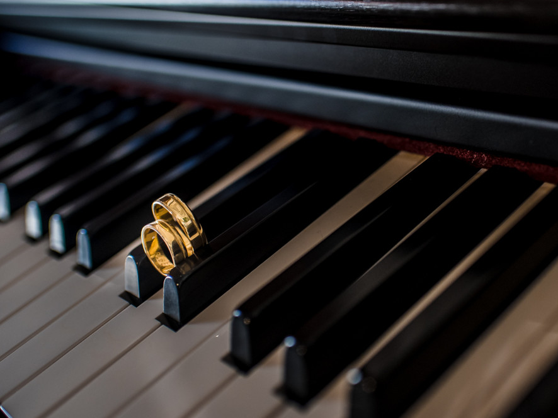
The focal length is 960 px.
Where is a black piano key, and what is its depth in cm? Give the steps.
Location: (397, 282)
Opposite edges: (283, 386), (522, 174)
Apparent size = sqrt((522 - 283)**2 + (386 - 174)**2) = 319 px
True size ~ 8.7 cm
Depth = focal length * true size / apparent size = 960 * 8.7 / 319 = 26.2 cm
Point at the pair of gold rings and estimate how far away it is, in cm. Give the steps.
Location: (171, 233)
Opposite edges: (165, 274), (177, 196)
Apparent size = sqrt((177 - 165)**2 + (274 - 196)**2) = 79 px
True size ~ 2.4 cm
Depth = focal length * true size / apparent size = 960 * 2.4 / 79 = 29.2 cm
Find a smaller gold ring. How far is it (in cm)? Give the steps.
Location: (164, 245)
Opposite edges: (152, 222), (174, 266)
Apparent size = sqrt((174 - 152)**2 + (266 - 222)**2) = 49 px
True size ~ 1.5 cm
Depth = focal length * true size / apparent size = 960 * 1.5 / 49 = 29.4 cm
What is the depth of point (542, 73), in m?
0.28
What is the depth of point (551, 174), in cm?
28.9
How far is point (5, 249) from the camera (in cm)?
35.7
